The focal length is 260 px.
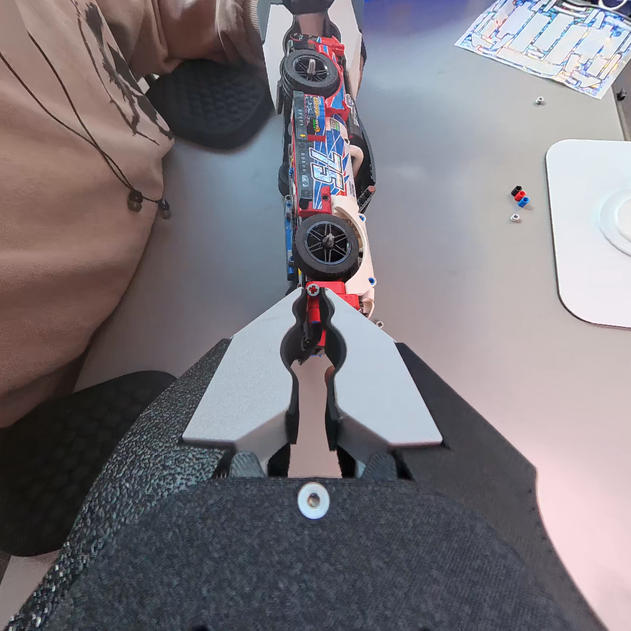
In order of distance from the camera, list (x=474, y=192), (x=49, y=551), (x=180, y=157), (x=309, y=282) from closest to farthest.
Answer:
(x=309, y=282)
(x=49, y=551)
(x=474, y=192)
(x=180, y=157)

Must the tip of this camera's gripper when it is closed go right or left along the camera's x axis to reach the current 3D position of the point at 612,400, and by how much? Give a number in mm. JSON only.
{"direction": "right", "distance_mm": 263}

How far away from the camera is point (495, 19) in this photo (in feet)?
1.260

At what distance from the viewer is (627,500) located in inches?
8.38

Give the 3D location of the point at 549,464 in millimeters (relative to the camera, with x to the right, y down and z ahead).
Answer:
(199, 126, 224)

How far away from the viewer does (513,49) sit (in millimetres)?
367

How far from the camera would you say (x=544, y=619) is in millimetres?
38

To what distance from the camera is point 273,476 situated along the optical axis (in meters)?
0.239

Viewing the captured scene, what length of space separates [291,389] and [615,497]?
1.021ft

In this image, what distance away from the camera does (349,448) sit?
0.074m

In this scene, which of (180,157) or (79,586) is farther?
(180,157)

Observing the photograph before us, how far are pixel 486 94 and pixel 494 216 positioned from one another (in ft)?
0.621

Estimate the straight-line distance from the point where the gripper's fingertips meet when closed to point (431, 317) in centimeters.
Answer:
16.7

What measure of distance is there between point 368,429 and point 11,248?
0.915 ft

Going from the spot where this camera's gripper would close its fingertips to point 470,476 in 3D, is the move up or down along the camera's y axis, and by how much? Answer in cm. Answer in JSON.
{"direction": "down", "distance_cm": 4.9}

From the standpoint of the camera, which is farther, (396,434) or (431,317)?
(431,317)

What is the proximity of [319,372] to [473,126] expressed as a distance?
0.362 meters

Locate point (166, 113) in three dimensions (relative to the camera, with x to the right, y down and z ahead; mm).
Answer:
(-206, -278, 365)

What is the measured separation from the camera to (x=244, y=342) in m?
0.094

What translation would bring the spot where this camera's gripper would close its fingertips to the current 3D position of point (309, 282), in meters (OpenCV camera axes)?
(-0.003, -0.005, 0.002)

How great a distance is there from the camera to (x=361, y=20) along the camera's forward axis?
0.836 feet

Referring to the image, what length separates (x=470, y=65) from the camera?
36.6cm

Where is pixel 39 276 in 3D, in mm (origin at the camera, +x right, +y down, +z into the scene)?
(-223, -32, 213)

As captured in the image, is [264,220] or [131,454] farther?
[264,220]

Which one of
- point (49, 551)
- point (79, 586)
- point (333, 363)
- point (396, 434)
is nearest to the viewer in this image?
point (79, 586)

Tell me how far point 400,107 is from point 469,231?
0.203 m

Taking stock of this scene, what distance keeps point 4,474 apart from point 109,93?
37.2 cm
